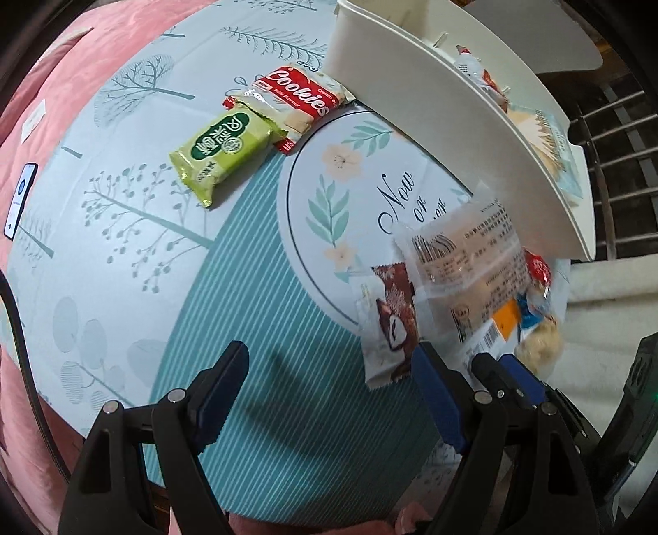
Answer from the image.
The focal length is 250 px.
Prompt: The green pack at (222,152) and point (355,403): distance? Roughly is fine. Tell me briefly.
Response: Approximately 7 inches.

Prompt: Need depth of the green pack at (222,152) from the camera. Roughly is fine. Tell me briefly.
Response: Close to 5 inches.

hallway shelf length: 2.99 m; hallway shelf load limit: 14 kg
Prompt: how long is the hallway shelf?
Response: 2.99 m

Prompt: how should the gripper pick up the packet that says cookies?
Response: grip it gently by the edges so whatever is inside doesn't get crushed.

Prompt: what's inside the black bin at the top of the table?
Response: the bin is white, not black; it has some snack packets in it

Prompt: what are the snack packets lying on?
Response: most are on a round table with a pale blue and teal cover printed with plants.

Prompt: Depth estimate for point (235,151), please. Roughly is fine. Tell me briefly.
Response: Approximately 5 inches.

